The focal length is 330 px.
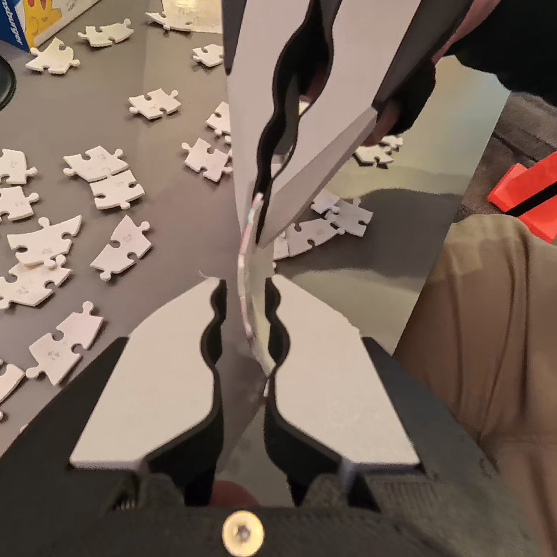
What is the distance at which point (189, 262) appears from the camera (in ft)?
0.659

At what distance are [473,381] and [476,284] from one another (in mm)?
86

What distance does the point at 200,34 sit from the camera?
312mm

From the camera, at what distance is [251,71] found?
133 mm

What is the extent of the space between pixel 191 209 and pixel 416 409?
187 millimetres

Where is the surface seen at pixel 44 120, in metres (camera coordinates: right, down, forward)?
(-0.164, -0.109, 0.221)

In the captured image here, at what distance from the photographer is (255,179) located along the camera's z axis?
5.30 inches

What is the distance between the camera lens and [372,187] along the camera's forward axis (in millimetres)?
276

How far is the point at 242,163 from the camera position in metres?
0.137

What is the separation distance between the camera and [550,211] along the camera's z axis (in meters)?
1.396

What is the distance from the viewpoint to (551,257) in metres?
0.342

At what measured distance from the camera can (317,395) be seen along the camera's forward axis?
7.5 cm

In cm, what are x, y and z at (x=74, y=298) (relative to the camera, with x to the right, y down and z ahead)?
(-11.5, 1.1, 17.0)

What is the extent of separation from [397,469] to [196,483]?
121 mm

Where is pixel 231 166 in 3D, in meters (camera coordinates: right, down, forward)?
(-0.038, -0.081, 0.248)
